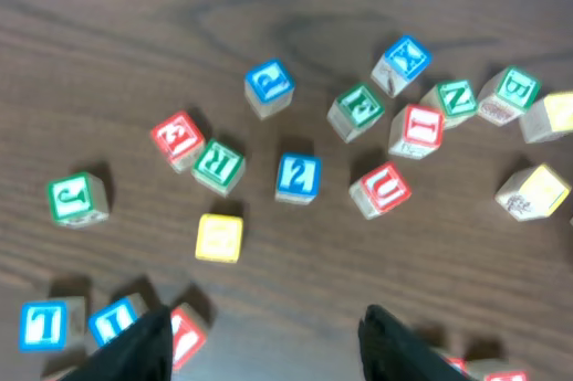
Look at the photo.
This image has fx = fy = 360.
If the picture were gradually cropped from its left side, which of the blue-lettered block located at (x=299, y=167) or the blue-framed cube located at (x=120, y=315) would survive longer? The blue-lettered block.
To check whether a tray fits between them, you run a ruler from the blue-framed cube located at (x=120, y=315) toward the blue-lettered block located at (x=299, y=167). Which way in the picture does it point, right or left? Right.
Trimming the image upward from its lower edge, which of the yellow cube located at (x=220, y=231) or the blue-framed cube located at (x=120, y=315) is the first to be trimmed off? The blue-framed cube.
